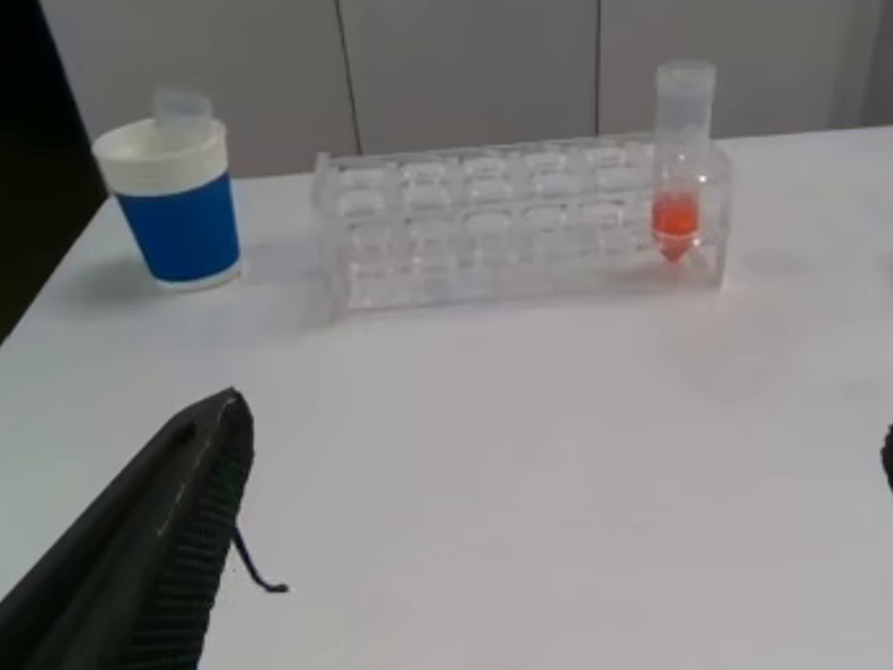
(1) Need depth of the blue-banded paper cup from the camera. [cm] No need to be exact. Return JSON.
Solution: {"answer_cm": 49}
(2) Does the blue-banded paper cup measure less than 13 cm from side to side? Return JSON.
Solution: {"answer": true}
(3) Length of the blue-banded paper cup (longest side) in cm? No need to be exact. Return JSON.
Solution: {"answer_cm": 10}
